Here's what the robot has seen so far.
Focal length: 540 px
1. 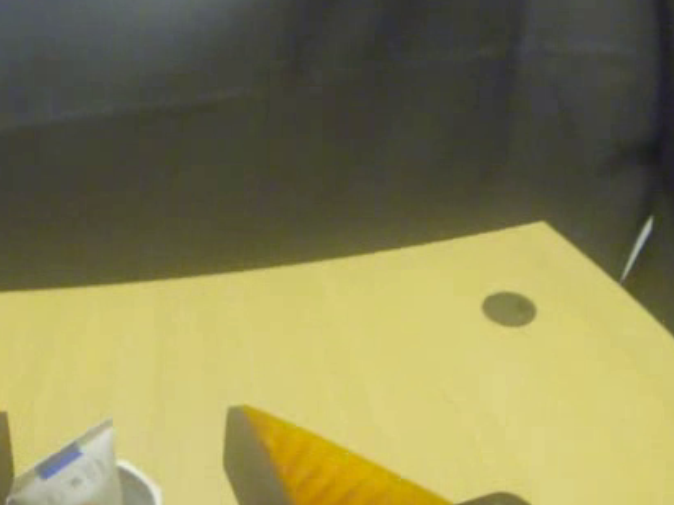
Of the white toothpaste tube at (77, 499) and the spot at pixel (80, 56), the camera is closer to the white toothpaste tube at (77, 499).
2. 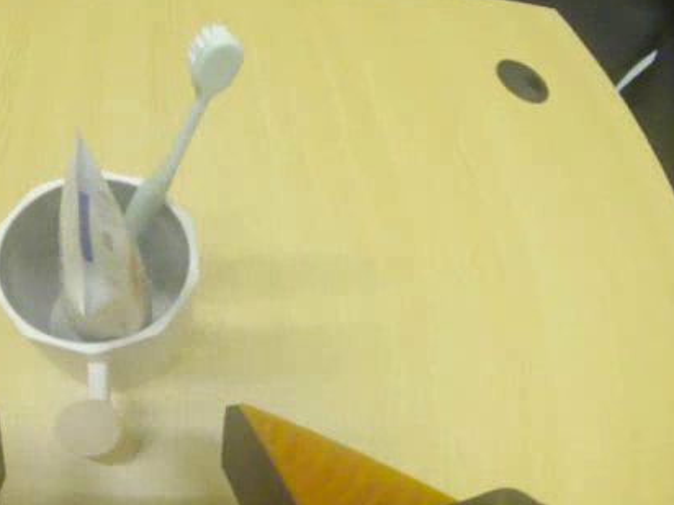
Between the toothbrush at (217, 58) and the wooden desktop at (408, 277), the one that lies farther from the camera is the wooden desktop.
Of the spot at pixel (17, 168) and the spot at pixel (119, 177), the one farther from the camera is the spot at pixel (17, 168).
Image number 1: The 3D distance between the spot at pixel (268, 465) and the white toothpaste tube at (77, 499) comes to 10.4 centimeters.
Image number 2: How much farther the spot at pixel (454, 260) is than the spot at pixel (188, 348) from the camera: 6.9 centimeters.
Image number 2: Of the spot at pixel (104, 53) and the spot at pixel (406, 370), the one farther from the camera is the spot at pixel (104, 53).
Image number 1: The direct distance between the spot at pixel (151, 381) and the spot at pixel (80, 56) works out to 36.6 centimeters.
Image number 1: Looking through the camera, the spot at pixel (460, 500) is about 29.7 centimeters away.
